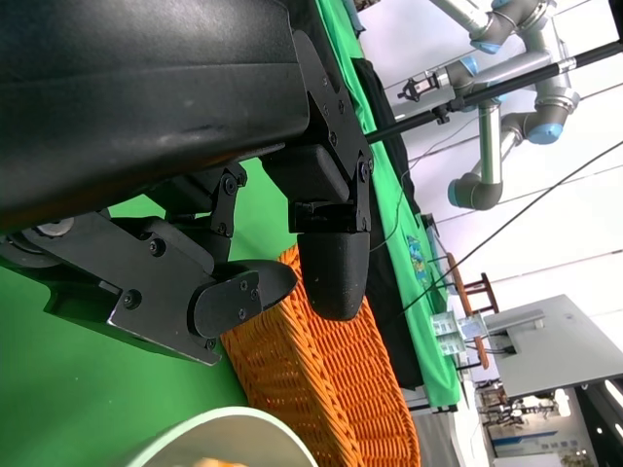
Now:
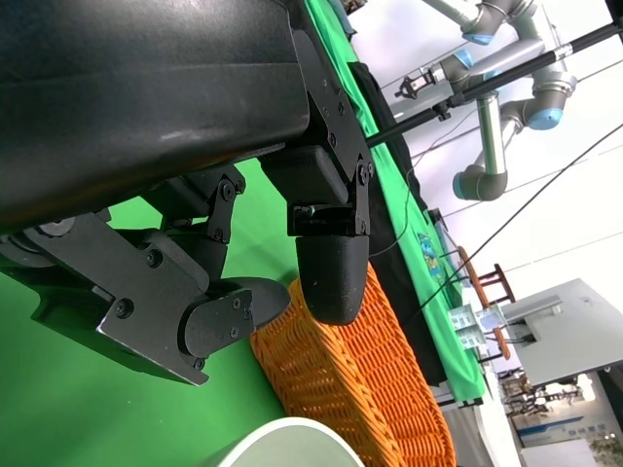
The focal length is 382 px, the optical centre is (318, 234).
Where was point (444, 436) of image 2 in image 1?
[411, 440]
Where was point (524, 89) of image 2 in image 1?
[526, 101]
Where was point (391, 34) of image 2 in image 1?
[400, 35]
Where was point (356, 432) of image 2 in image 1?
[317, 428]
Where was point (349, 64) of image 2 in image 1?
[353, 60]
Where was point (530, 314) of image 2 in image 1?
[512, 326]
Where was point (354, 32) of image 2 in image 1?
[363, 29]
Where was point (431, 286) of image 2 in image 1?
[416, 289]
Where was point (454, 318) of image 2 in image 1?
[435, 324]
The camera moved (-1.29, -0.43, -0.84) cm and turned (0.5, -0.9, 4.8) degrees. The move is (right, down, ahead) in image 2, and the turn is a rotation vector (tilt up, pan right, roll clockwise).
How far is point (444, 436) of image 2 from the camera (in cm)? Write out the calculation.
Match in image 1: (411, 440)
Lens distortion: small
Corrected for the turn = (411, 440) rotated by (-0.5, 0.9, -4.8) degrees = (435, 436)
Parallax in x = 435 - 444 = -9 px, too small to triangulate
Estimated depth ≈ 44.1 cm
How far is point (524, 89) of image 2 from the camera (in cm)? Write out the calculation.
Match in image 1: (526, 101)
Lens distortion: small
Corrected for the turn = (526, 101) rotated by (-0.5, 0.9, -4.8) degrees = (521, 86)
Parallax in x = 521 - 524 = -3 px, too small to triangulate
Estimated depth ≈ 149.7 cm
